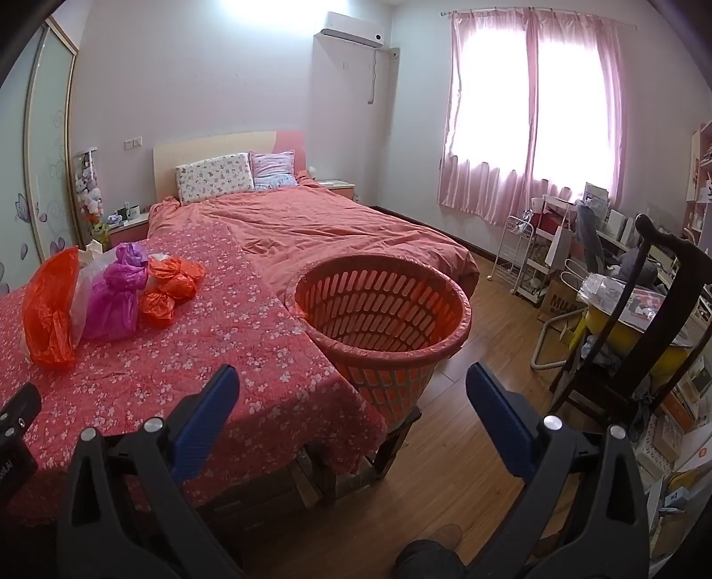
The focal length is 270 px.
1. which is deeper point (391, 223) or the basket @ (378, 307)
point (391, 223)
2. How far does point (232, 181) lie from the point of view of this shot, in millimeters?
2084 mm
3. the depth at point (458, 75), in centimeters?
201 cm
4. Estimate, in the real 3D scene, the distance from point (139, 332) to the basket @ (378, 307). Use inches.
18 in
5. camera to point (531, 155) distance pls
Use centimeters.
176 cm
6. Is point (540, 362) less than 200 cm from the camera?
yes
